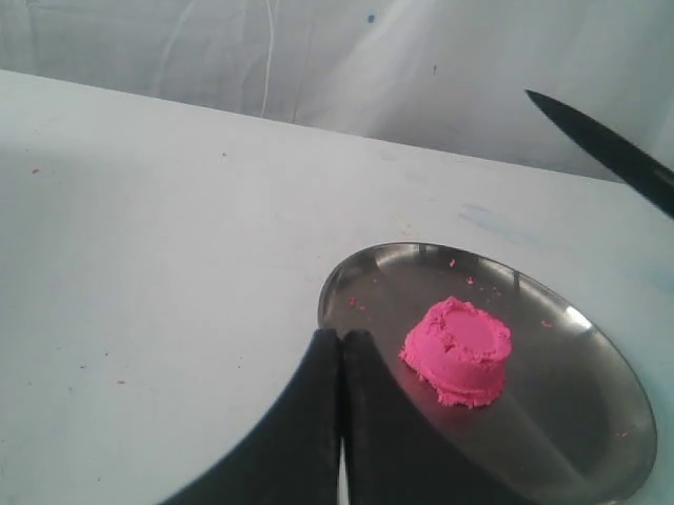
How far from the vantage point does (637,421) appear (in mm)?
377

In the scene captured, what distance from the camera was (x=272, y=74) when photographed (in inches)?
29.78

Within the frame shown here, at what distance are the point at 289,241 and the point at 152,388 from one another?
0.655ft

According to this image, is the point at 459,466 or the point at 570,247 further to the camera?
the point at 570,247

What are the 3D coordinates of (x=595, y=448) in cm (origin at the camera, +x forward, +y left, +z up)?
(34.9, -17.3, -14.7)

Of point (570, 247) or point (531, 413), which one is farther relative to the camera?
point (570, 247)

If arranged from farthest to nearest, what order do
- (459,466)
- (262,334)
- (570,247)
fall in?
(570,247), (262,334), (459,466)

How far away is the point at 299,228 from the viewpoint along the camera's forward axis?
1.635ft

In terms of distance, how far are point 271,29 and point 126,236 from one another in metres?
0.427

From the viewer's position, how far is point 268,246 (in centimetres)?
45.8

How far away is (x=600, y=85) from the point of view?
32.88 inches

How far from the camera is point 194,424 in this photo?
0.289 metres

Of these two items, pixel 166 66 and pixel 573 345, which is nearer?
pixel 573 345

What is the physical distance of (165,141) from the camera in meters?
0.592

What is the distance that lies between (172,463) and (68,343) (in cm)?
10.4

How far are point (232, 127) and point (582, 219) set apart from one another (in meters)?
0.487

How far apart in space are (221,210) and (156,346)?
0.187 metres

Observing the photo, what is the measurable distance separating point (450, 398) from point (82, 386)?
0.230 meters

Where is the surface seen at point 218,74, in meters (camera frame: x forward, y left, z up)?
(0.747, 0.169, 0.222)

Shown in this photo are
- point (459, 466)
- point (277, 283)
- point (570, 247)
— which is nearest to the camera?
point (459, 466)

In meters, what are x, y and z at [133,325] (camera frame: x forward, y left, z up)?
(0.340, 0.132, -0.063)

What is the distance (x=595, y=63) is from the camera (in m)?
0.815

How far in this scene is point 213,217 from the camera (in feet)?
1.565
